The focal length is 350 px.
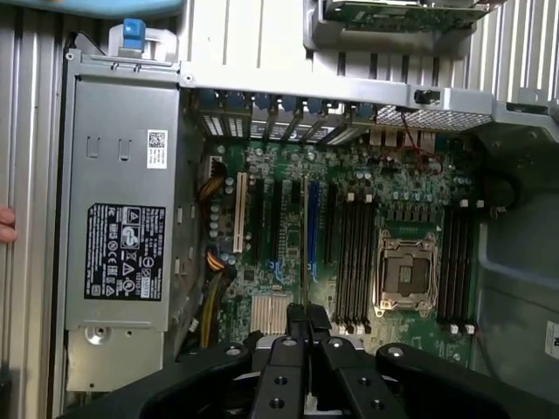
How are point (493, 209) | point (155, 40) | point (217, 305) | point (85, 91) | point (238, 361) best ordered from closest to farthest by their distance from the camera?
point (238, 361), point (85, 91), point (155, 40), point (217, 305), point (493, 209)

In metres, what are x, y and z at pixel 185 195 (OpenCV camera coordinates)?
(-0.076, -0.014, 0.278)

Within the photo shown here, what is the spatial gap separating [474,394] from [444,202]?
35.8 cm

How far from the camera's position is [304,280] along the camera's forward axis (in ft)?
1.257

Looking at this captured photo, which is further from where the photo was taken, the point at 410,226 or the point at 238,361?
the point at 410,226

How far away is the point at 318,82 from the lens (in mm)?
234

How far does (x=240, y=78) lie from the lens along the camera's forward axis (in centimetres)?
22.8

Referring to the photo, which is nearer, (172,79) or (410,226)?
(172,79)

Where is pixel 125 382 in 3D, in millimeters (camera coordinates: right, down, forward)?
(-105, 116, 233)

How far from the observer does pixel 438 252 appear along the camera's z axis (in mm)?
409

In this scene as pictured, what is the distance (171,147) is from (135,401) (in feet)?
0.596

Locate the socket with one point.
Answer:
(406, 275)

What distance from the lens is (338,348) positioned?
105 mm

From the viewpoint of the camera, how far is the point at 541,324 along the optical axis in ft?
1.055

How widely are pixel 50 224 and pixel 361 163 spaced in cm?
35.9

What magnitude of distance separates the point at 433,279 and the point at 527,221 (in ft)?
0.380

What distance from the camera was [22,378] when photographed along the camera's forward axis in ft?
1.239

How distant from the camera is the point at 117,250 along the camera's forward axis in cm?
22.8
